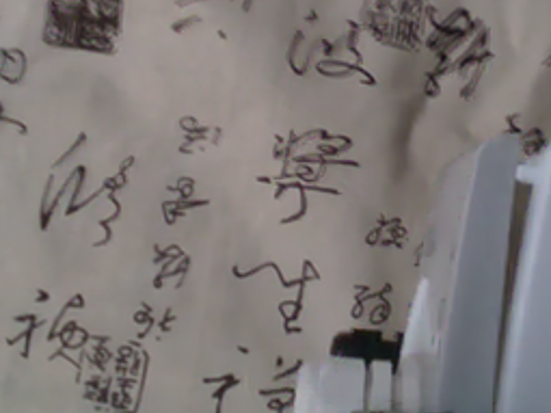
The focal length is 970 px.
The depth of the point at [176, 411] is 433 mm.
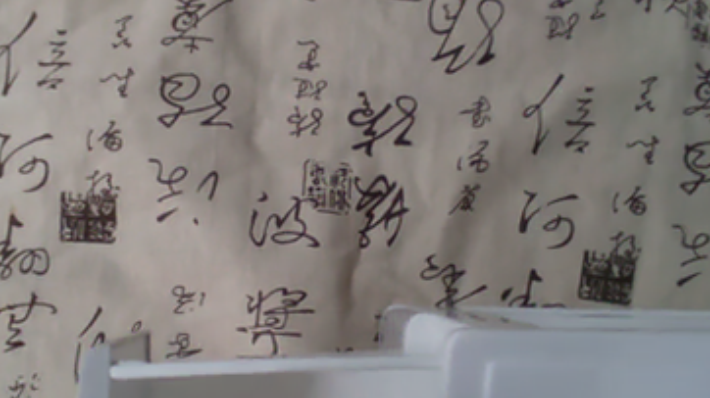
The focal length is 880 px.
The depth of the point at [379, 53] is 517 mm.
